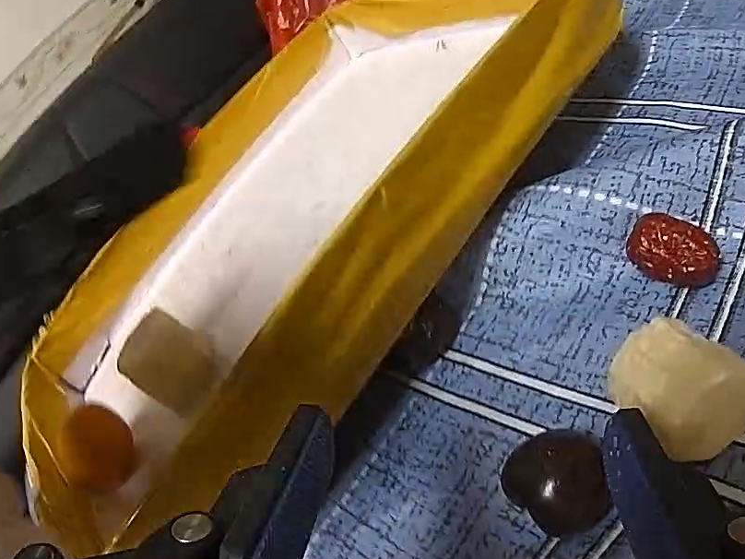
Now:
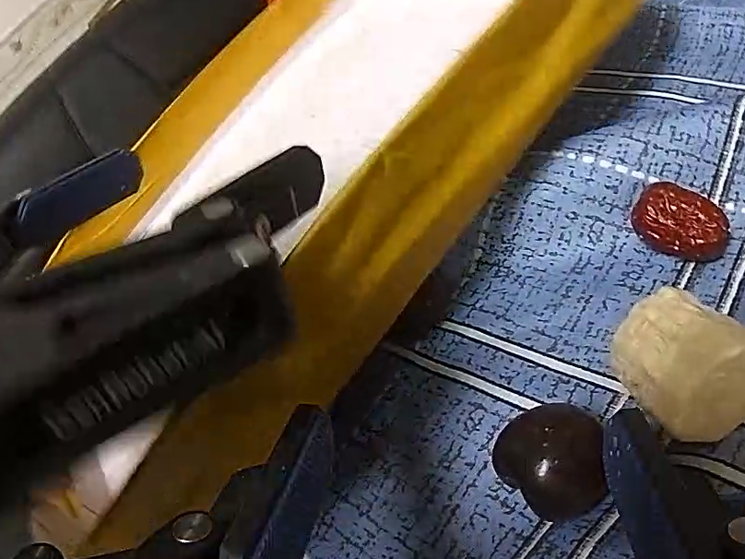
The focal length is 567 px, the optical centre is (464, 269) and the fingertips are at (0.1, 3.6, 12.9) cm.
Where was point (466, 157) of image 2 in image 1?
[455, 189]
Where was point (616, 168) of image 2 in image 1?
[610, 200]
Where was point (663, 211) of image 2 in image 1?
[655, 242]
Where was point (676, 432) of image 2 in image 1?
[670, 453]
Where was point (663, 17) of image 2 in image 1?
[654, 42]
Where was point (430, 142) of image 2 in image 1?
[421, 178]
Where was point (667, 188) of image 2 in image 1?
[658, 219]
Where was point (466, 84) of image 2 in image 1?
[450, 127]
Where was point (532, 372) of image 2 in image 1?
[537, 400]
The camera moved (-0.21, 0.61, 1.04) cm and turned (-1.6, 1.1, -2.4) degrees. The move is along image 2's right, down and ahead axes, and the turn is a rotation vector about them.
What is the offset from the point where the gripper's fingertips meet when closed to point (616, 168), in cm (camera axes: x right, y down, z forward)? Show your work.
Same point in image 1: (610, 200)
Lens distortion: too large to triangulate
Depth ≈ 17.6 cm
Right of the camera ≈ 4.9 cm
Down from the camera ≈ -3.3 cm
From the fingertips = (right, down, depth) - fingertips = (4.9, -3.3, 17.6) - (0.1, 3.6, 12.9) = (4.8, -6.9, 4.7) cm
Between the fingers? no
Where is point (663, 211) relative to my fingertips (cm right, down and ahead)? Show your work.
Same point in image 1: (655, 242)
Lens distortion: too large to triangulate
Depth ≈ 15.9 cm
Right of the camera ≈ 5.9 cm
Down from the camera ≈ -1.7 cm
From the fingertips = (right, down, depth) - fingertips = (5.9, -1.7, 15.9) - (0.1, 3.6, 12.9) = (5.8, -5.3, 3.0) cm
Between the fingers? no
